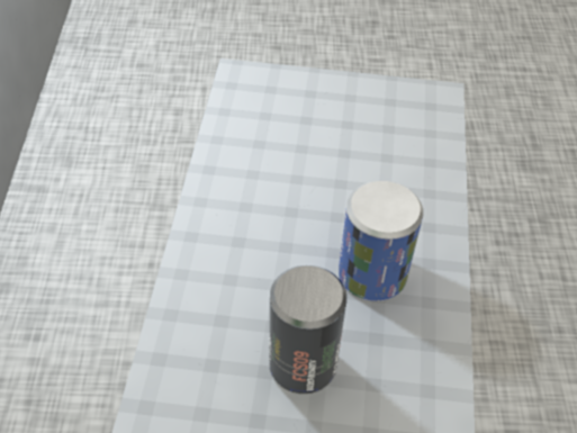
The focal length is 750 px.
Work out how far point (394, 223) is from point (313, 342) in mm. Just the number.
146
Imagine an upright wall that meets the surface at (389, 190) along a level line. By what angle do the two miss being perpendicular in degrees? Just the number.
0
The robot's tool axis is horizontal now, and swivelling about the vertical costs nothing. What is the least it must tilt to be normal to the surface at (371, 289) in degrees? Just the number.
0
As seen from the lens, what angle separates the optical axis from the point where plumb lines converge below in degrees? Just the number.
42
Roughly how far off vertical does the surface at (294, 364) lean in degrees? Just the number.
0
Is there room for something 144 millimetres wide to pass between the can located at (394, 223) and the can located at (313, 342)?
no
